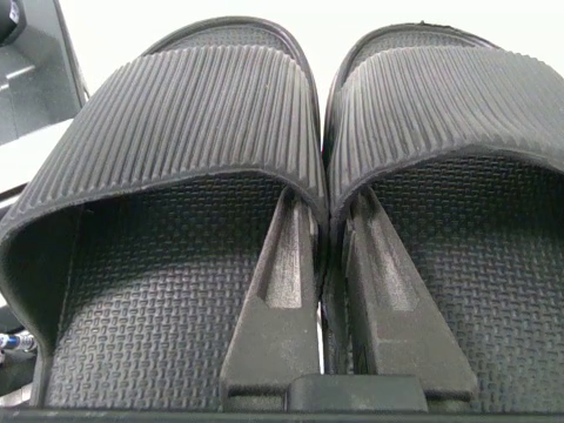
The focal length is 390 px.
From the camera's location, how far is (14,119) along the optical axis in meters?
0.38

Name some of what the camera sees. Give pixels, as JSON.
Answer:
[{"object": "black slippers", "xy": [170, 129]}]

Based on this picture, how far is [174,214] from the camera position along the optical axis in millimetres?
122

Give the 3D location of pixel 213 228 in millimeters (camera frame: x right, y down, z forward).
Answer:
(-21, 5, 120)

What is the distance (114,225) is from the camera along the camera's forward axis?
0.376 ft

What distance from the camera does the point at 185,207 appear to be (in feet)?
0.40

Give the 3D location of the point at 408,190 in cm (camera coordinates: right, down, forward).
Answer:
(3.8, -0.6, 11.5)

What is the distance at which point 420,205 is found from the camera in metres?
0.12

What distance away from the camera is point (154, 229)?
0.391 ft

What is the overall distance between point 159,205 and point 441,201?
0.291 feet

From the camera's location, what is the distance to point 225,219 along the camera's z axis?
0.12 meters

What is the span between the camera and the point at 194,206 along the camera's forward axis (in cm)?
12.3
